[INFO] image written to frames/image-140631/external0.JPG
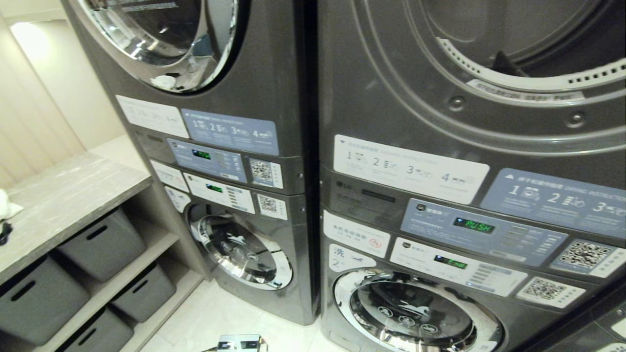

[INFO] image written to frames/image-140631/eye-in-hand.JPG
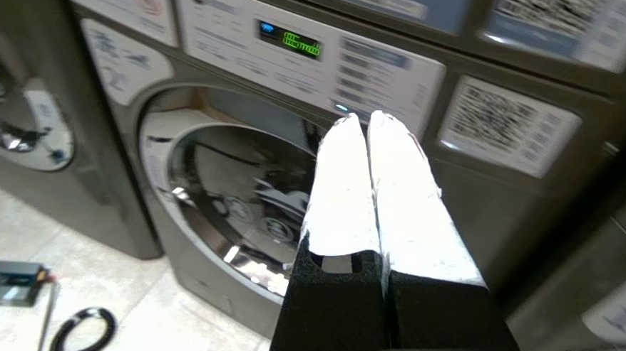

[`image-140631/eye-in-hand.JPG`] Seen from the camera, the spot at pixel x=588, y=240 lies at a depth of 0.489 meters.
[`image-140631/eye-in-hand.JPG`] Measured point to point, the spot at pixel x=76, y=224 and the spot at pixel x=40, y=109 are 0.530 meters apart.
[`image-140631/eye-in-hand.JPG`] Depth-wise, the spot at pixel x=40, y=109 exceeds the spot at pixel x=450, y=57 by 0.483 meters.
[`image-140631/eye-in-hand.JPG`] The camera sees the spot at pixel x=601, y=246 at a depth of 0.473 meters.
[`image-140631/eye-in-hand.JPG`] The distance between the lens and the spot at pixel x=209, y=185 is 0.781 meters.
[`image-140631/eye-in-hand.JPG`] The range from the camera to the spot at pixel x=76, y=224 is 1.308 meters.
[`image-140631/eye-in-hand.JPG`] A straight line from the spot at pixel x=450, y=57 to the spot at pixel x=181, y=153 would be 0.487 meters long.
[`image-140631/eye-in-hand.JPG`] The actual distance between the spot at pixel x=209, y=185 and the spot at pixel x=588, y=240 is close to 0.550 meters.
